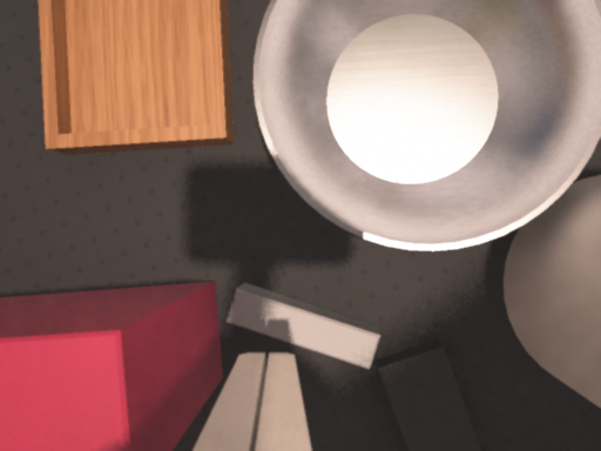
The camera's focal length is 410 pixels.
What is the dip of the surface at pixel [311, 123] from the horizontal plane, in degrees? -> 37
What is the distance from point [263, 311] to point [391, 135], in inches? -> 3.1
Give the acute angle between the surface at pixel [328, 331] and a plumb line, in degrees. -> 90
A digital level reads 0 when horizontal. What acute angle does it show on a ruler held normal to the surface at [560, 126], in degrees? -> 38
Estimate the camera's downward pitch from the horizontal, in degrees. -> 86
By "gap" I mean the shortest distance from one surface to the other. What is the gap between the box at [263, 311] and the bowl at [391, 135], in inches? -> 1.3
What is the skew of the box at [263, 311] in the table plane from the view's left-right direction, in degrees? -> 17
